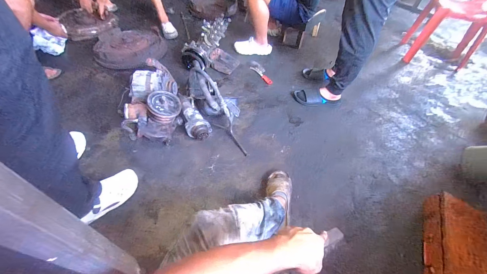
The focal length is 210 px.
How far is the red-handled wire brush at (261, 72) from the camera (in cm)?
150.6
